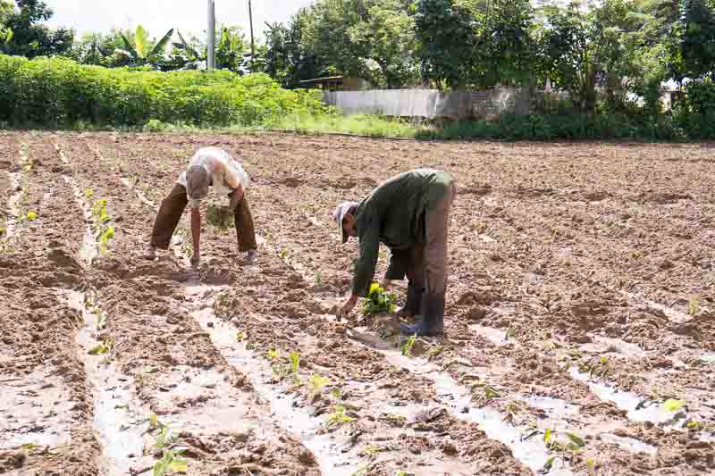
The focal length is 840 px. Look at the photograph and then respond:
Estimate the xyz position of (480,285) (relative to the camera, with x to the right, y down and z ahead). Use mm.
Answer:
(1081, 417, 7406)

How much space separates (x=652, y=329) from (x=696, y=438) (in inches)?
78.6

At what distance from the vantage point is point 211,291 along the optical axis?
23.5 feet

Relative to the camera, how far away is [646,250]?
878 centimetres

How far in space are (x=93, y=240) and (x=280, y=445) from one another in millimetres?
5602

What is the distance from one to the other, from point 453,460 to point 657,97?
23.5 m

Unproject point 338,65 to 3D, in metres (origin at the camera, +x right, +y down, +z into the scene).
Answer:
(-0.94, -8.44, 41.19)

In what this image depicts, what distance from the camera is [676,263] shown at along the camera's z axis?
26.7ft

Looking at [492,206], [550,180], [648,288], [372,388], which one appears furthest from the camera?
[550,180]

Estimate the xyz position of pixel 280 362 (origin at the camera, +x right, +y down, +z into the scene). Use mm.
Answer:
(-493, 792, 5367)

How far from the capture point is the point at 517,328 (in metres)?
6.25

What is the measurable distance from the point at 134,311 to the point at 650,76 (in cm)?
2191

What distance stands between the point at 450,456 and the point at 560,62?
23217mm

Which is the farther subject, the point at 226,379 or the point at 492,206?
the point at 492,206

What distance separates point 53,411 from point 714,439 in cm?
344

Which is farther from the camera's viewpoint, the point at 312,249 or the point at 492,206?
the point at 492,206

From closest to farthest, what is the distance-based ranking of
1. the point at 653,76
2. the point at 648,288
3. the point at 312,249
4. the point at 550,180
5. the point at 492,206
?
the point at 648,288
the point at 312,249
the point at 492,206
the point at 550,180
the point at 653,76

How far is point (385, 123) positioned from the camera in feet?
92.5

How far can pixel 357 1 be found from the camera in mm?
42781

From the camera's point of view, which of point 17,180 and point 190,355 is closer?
point 190,355

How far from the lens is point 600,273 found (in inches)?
309

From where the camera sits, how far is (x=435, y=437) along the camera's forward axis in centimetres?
429

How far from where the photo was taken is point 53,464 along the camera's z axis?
383 centimetres
